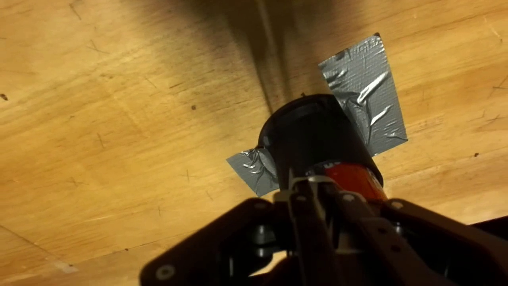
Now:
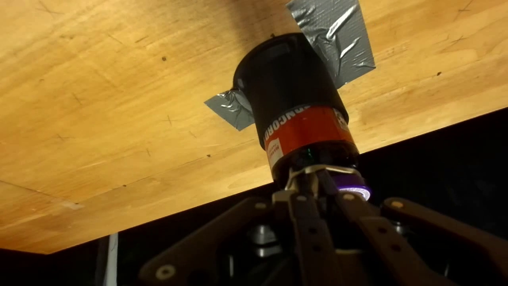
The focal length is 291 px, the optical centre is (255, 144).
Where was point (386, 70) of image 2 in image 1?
[419, 144]
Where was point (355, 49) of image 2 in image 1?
[386, 117]
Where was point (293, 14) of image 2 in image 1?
[324, 75]
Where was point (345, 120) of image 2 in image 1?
[379, 183]
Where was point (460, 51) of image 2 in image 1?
[497, 132]
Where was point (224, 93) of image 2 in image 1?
[247, 151]
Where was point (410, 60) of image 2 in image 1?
[445, 137]
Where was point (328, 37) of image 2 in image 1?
[358, 101]
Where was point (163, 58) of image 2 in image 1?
[193, 107]
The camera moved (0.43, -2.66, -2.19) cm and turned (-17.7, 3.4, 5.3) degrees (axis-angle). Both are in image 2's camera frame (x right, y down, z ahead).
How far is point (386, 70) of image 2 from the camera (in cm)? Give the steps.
Same point in image 1: (419, 144)
Lens distortion: small
With the camera's turn undone = (419, 144) rotated by (17.7, -3.4, -5.3) degrees = (400, 38)
Parallax in y = 38 - 70 = -32 px
Pixels from centre = 38 - 144 = -106 px
Depth = (focal length · move down - pixels from centre · move ahead) / parallax = (291 · (-2.66) - (-106) · (-2.19)) / (-32) = (-774.06 - 232.14) / (-32) = -1006.2 / (-32) = 31.4 cm
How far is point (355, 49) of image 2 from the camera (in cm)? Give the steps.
Same point in image 1: (386, 117)
Lens distortion: small
With the camera's turn undone = (386, 117) rotated by (17.7, -3.4, -5.3) degrees = (368, 10)
Parallax in y = 10 - 49 = -39 px
Pixels from centre = 10 - 144 = -134 px
Depth = (focal length · move down - pixels from centre · move ahead) / parallax = (291 · (-2.66) - (-134) · (-2.19)) / (-39) = (-774.06 - 293.46) / (-39) = -1067.52 / (-39) = 27.4 cm
